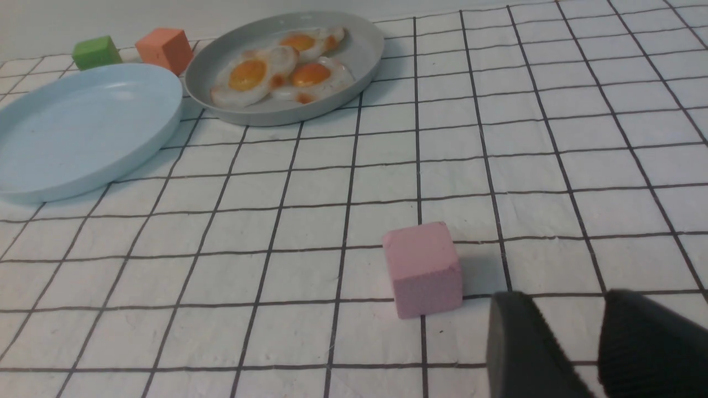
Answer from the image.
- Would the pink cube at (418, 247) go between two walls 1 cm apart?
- no
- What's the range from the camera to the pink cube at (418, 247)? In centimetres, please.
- approximately 25.7 cm
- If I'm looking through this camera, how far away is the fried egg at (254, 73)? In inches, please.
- approximately 18.3 in
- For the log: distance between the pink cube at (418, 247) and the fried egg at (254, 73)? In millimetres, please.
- approximately 284 mm
